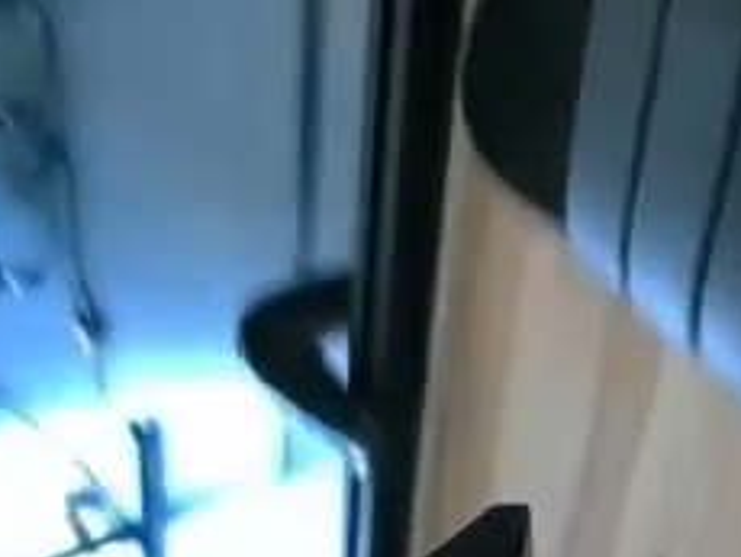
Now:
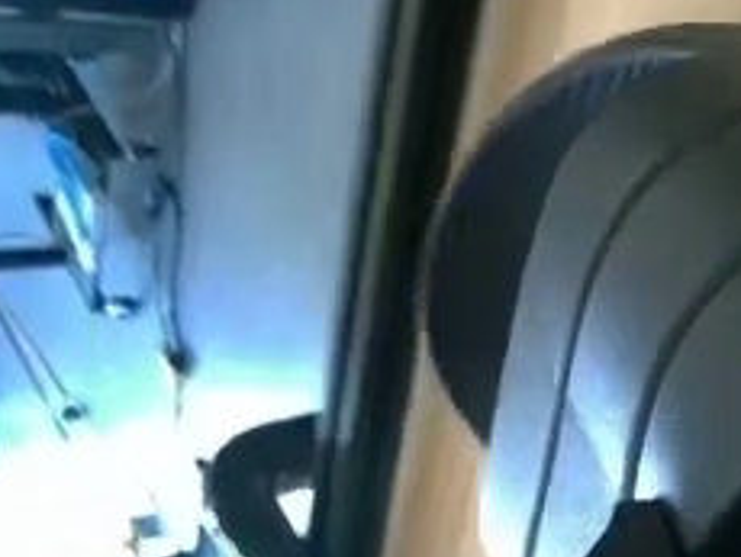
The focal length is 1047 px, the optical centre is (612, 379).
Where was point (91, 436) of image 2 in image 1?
[10, 418]
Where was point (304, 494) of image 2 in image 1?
[337, 338]
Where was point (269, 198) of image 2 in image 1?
[164, 143]
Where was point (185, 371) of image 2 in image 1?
[102, 337]
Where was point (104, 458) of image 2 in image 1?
[28, 438]
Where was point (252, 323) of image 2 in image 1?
[171, 279]
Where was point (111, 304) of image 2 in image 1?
[11, 276]
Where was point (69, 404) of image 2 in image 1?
out of view
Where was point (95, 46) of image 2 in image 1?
out of view
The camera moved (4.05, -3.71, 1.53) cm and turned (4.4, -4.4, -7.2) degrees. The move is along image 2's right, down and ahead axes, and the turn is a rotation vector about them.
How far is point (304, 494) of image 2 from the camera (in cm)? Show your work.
In image 1: (337, 338)
Lens distortion: small
Without the rotation = (337, 338) rotated by (-4.4, 4.4, 7.2) degrees = (424, 390)
Disparity in x = 424 - 304 = 120 px
Pixels from centre = 424 - 612 = -188 px
Depth = (focal length × move right - pixels from centre × move ahead) / disparity = (1047 × 4.05 - (-188) × 1.53) / 120 = (4240.35 - (-287.64)) / 120 = 4527.99 / 120 = 37.7 cm
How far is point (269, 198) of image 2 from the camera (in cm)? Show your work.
In image 1: (164, 143)
Lens distortion: small
Without the rotation = (164, 143) rotated by (-4.4, 4.4, 7.2) degrees = (289, 185)
Disparity in x = 289 - 269 = 20 px
Pixels from centre = 289 - 612 = -323 px
Depth = (focal length × move right - pixels from centre × move ahead) / disparity = (1047 × 4.05 - (-323) × 1.53) / 20 = (4240.35 - (-494.19)) / 20 = 4734.54 / 20 = 236.7 cm
